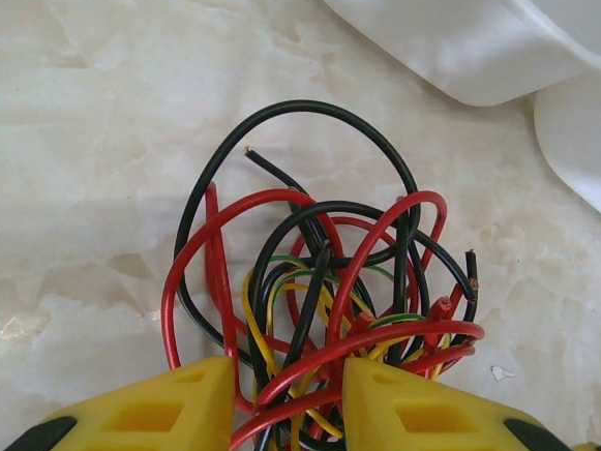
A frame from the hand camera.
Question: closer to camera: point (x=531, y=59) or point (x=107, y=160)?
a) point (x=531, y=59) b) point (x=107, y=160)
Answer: b

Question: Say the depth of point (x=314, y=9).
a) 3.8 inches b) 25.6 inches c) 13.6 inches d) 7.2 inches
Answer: d

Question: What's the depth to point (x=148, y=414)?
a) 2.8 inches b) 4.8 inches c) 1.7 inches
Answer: a

